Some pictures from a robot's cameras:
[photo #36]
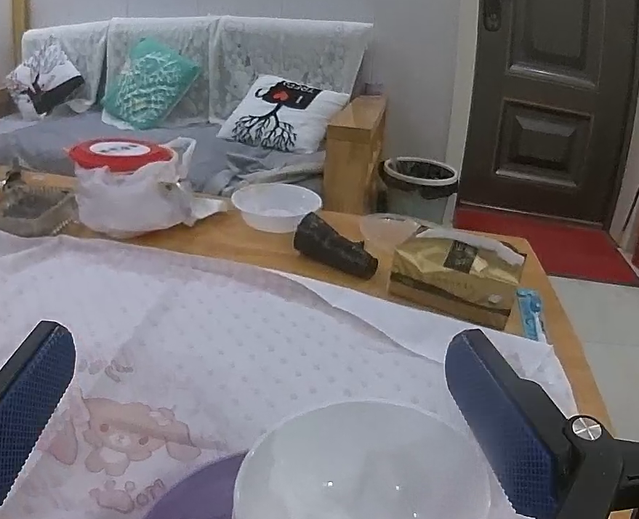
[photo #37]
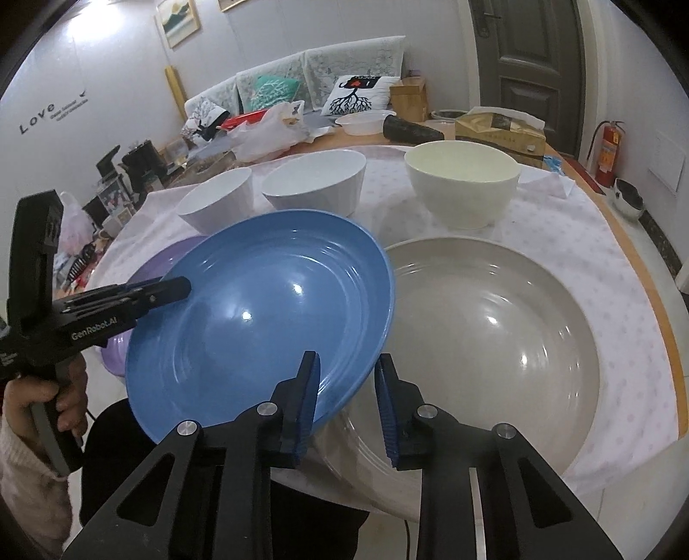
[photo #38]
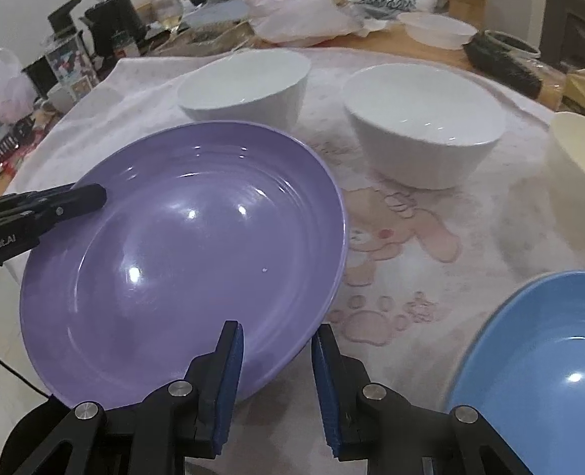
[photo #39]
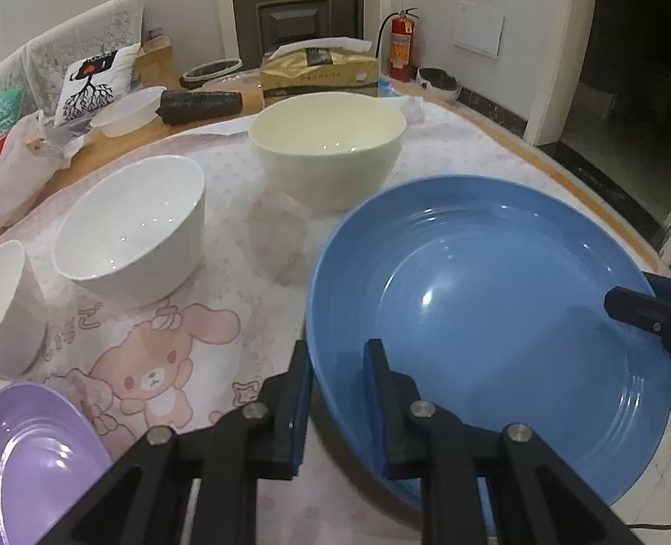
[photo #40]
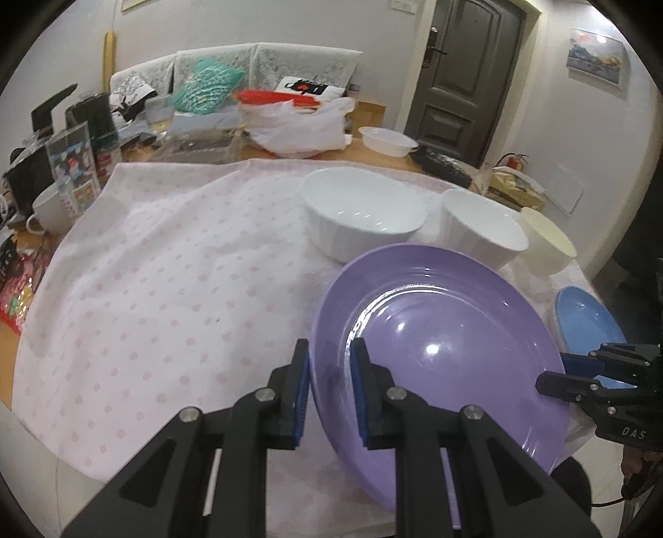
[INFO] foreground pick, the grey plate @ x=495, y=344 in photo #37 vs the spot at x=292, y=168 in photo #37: the grey plate @ x=495, y=344 in photo #37
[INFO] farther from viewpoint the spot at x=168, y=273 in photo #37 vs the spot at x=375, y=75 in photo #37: the spot at x=375, y=75 in photo #37
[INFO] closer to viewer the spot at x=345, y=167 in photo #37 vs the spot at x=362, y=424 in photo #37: the spot at x=362, y=424 in photo #37
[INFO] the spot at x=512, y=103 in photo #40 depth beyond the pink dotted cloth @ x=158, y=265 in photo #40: 110.7 centimeters
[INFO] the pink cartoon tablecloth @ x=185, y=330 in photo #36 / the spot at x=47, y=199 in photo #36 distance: 42.0 centimeters
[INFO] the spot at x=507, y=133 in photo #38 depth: 24.7 centimeters
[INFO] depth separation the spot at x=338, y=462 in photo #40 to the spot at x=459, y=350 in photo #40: 4.0 centimeters
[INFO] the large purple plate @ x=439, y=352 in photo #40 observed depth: 16.0 centimeters
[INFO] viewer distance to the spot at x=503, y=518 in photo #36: 27.9 centimeters
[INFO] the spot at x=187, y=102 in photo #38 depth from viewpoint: 24.1 centimeters
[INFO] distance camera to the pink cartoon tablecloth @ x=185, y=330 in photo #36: 45.4 centimeters
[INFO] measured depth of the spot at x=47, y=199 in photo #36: 66.0 centimeters
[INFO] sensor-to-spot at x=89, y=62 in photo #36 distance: 177.3 centimeters
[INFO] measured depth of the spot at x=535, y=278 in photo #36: 60.9 centimeters
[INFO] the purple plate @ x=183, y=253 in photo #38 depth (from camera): 17.5 centimeters
